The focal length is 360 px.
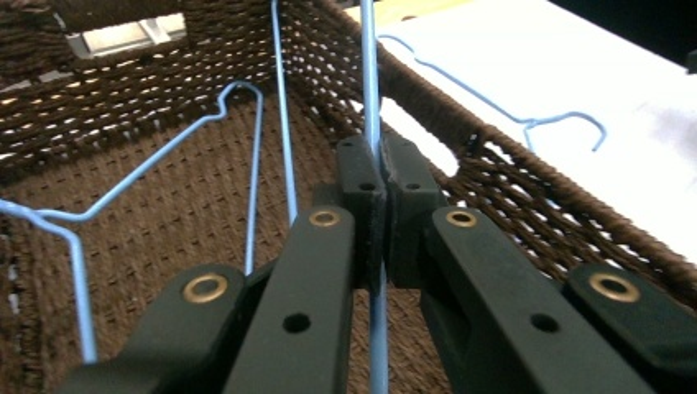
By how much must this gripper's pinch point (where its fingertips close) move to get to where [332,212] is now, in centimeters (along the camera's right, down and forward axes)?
(-0.8, 0.8, -2.6)

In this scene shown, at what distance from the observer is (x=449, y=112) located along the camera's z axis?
0.701 feet

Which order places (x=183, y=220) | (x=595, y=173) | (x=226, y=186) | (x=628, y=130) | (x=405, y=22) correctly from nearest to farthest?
(x=183, y=220), (x=226, y=186), (x=595, y=173), (x=628, y=130), (x=405, y=22)

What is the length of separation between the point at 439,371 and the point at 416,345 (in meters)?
0.020

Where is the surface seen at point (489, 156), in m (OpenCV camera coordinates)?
(0.080, -0.023, 0.204)

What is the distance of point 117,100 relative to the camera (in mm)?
290

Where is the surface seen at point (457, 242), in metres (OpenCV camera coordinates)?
(0.022, 0.009, 0.070)

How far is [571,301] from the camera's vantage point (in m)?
0.063

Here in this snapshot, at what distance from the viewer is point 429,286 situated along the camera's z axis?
81mm

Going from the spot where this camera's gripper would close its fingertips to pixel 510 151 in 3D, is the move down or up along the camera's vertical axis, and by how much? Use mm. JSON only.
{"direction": "up", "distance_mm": 20}

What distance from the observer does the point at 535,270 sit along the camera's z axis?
0.063m

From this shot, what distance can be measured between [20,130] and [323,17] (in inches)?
9.39

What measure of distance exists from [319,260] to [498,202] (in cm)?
17.1

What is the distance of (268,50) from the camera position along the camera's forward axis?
34.8 centimetres

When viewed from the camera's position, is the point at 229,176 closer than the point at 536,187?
No

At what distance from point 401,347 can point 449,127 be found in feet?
0.460

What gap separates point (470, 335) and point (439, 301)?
17 mm

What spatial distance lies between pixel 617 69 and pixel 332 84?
0.448m

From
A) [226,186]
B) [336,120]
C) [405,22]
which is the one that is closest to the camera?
[226,186]

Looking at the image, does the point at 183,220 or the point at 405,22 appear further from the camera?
the point at 405,22

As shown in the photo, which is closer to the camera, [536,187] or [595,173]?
[536,187]

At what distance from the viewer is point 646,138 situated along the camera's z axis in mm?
405

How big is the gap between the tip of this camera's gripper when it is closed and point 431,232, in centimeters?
3.5

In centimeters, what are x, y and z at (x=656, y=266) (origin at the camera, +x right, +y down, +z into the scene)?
(13.4, 3.0, 15.4)

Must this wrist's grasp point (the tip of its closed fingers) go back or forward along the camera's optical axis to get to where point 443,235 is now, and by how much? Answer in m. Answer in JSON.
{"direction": "back", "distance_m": 0.035}

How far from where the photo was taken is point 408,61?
445 mm

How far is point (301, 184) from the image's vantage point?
29.6cm
